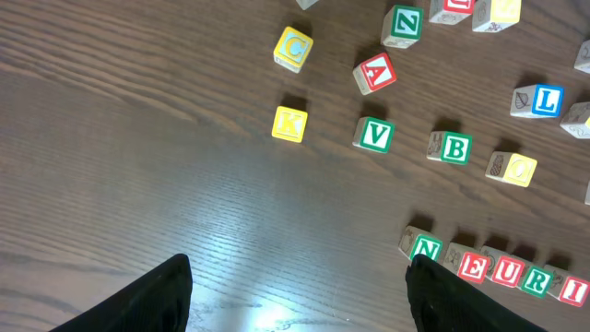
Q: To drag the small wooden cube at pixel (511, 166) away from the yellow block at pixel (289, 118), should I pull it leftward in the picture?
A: No.
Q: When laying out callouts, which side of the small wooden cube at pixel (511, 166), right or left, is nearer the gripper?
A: Left.
